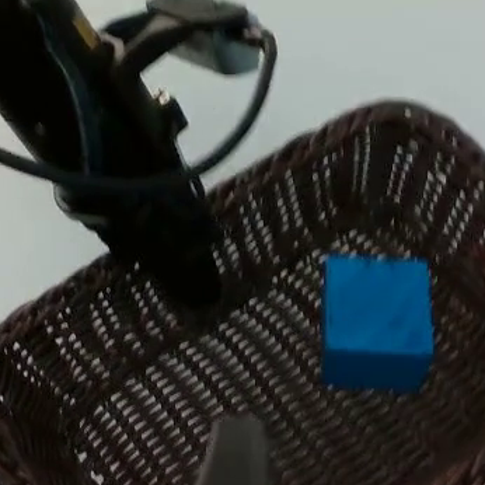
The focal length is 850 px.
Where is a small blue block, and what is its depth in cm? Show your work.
Position in the image: (379, 325)
Edge pixels: (377, 260), (377, 388)
Apparent size = 388 - 260 = 128 px
Real size ≈ 7.8 cm
Depth = focal length × real size / apparent size = 850 × 7.8 / 128 = 51.8 cm
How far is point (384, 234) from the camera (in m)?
0.59
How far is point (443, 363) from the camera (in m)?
0.54
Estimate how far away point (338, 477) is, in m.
0.49
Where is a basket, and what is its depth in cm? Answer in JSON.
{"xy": [98, 388], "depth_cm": 53.2}
